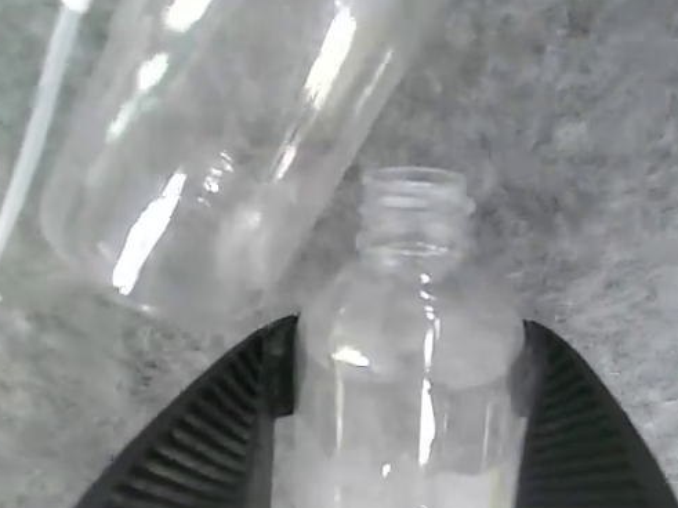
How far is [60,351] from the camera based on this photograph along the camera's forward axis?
0.160 metres

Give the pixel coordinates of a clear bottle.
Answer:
[413, 449]

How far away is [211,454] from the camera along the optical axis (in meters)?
0.097

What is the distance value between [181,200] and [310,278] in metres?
0.033

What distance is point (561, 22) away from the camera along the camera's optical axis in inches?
4.57

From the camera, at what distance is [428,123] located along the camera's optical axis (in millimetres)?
127

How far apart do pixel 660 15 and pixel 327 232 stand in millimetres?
80

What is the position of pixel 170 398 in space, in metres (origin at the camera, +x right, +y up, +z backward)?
(-0.042, -0.036, -0.163)

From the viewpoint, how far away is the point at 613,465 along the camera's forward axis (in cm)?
9.0

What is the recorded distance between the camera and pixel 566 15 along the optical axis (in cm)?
11.5

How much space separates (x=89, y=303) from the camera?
0.502ft

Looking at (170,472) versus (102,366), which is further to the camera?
(102,366)

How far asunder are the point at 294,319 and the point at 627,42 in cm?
8.8

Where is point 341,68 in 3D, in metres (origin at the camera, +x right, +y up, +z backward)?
(0.001, 0.037, -0.124)

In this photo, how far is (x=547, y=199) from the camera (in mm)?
131

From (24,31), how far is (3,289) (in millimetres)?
61
